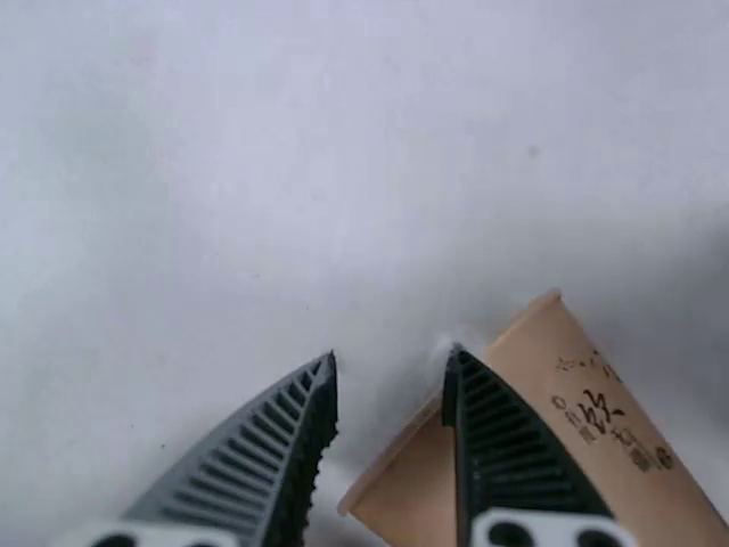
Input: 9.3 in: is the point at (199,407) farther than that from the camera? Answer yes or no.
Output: No
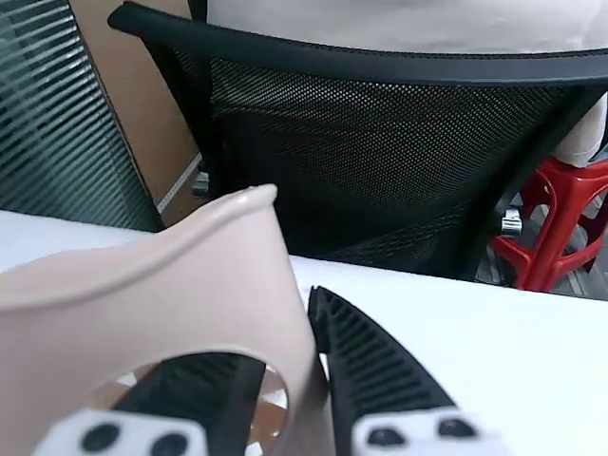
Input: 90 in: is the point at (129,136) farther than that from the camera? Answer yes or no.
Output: No
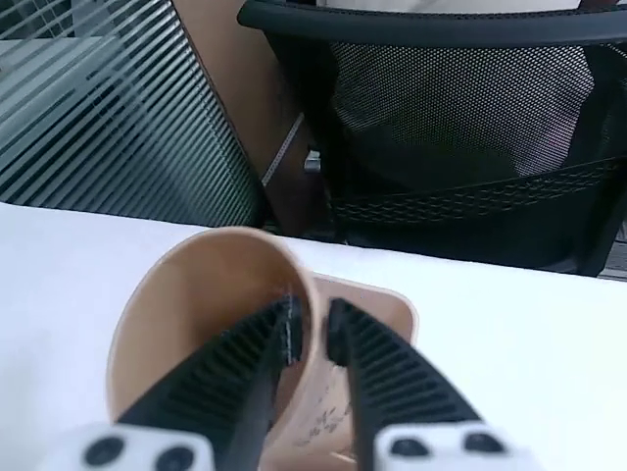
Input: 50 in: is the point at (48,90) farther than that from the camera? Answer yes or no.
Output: No
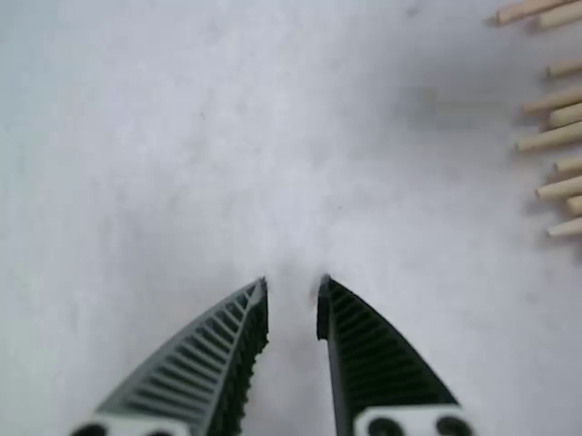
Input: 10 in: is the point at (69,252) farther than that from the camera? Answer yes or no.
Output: No
